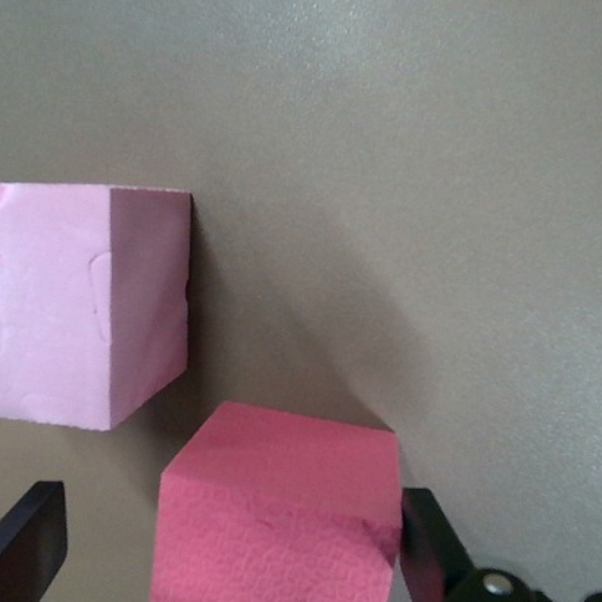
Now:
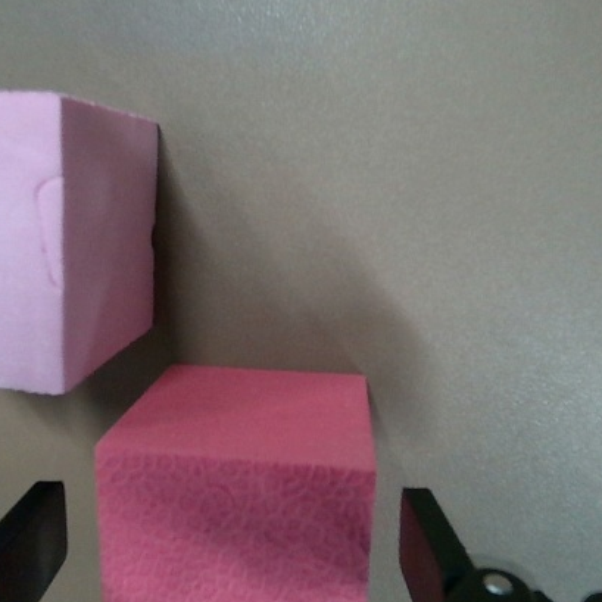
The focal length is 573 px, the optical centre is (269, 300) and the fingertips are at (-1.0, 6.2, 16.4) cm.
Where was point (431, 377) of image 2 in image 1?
[444, 394]
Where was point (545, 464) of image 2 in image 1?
[559, 468]
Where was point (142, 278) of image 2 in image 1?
[177, 329]
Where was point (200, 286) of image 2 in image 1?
[228, 333]
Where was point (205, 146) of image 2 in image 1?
[231, 212]
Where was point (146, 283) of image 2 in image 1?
[181, 332]
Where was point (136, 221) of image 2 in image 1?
[171, 280]
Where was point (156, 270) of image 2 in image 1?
[190, 320]
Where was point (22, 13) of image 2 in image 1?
[77, 103]
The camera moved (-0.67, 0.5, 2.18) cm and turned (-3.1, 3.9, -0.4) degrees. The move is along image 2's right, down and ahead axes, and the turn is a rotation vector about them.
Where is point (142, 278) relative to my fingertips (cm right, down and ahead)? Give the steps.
Match in image 1: (177, 329)
Lens distortion: small
Without the rotation = (177, 329) rotated by (3.1, -3.9, 0.4) degrees = (137, 297)
Disparity in y = 297 − 278 = 19 px
Pixels from centre = 297 − 300 = -3 px
Depth = (focal length × move down − pixels from centre × move ahead) / disparity = (573 × 0.5 − (-3) × 2.18) / 19 = (286.5 − (-6.54)) / 19 = 293.04 / 19 = 15.4 cm
Right of the camera = (x − centre x) × depth / focal length = (142 − 269) × 15.4 / 573 = -3.4 cm
Down from the camera = (y − centre y) × depth / focal length = (278 − 300) × 15.4 / 573 = -0.6 cm
Offset = (right, down, depth) − fingertips = (-3.4, -0.6, 15.4) − (-1.0, 6.2, 16.4) = (-2.4, -6.8, -1.0) cm
Between the fingers? no
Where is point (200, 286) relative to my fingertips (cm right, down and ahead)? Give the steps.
Match in image 1: (228, 333)
Lens distortion: small
Without the rotation = (228, 333) rotated by (3.1, -3.9, 0.4) degrees = (189, 302)
Disparity in y = 302 − 286 = 16 px
Pixels from centre = 302 − 300 = 2 px
Depth = (focal length × move down − pixels from centre × move ahead) / disparity = (573 × 0.5 − 2 × 2.18) / 16 = (286.5 − 4.36) / 16 = 282.14 / 16 = 17.6 cm
Right of the camera = (x − centre x) × depth / focal length = (200 − 269) × 17.6 / 573 = -2.1 cm
Down from the camera = (y − centre y) × depth / focal length = (286 − 300) × 17.6 / 573 = -0.4 cm
Offset = (right, down, depth) − fingertips = (-2.1, -0.4, 17.6) − (-1.0, 6.2, 16.4) = (-1.1, -6.6, 1.2) cm
Between the fingers? no
